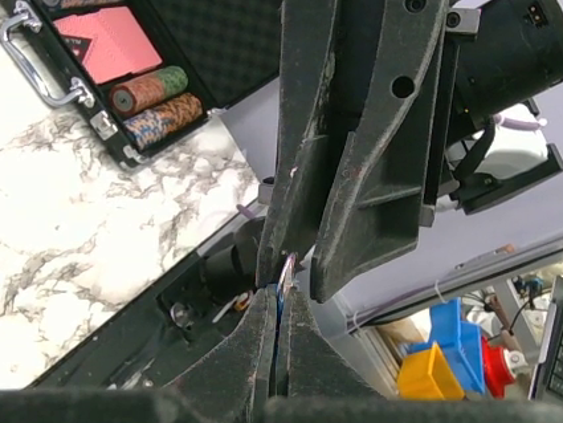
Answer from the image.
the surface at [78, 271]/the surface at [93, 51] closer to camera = The surface at [78, 271]
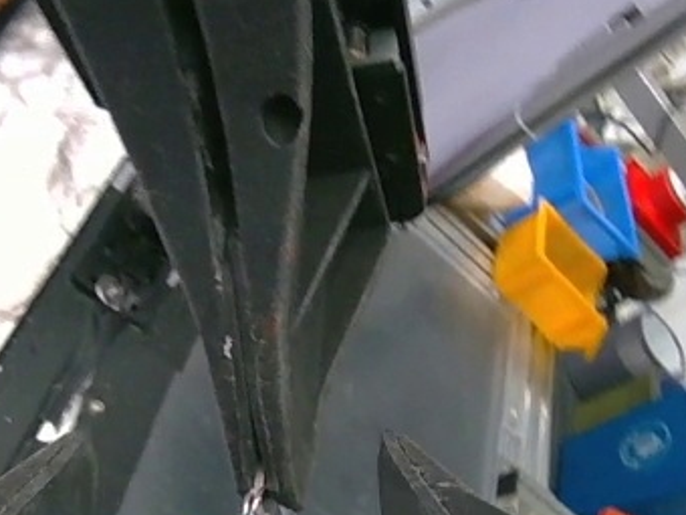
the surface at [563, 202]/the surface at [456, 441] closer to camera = The surface at [456, 441]
